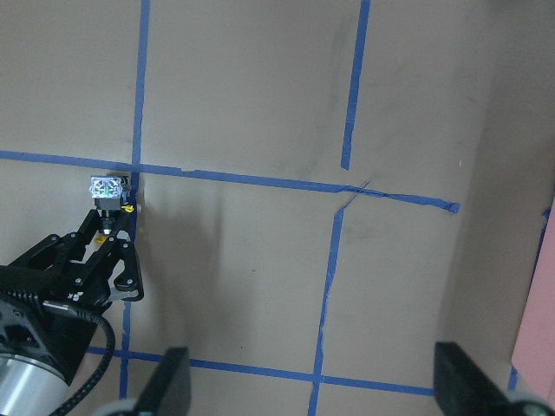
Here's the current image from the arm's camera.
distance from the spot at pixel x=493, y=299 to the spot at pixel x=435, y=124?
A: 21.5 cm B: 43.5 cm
A
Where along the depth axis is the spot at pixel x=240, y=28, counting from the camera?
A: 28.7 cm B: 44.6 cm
B
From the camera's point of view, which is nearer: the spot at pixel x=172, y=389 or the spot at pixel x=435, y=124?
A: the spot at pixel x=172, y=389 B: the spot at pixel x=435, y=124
A
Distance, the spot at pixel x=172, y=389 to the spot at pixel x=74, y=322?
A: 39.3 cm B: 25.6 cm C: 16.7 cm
B
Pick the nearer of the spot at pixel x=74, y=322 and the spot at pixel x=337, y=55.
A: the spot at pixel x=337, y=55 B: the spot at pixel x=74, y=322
B
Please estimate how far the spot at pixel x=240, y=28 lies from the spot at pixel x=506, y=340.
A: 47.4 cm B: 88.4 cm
A
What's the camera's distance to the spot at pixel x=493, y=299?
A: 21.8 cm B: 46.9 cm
B
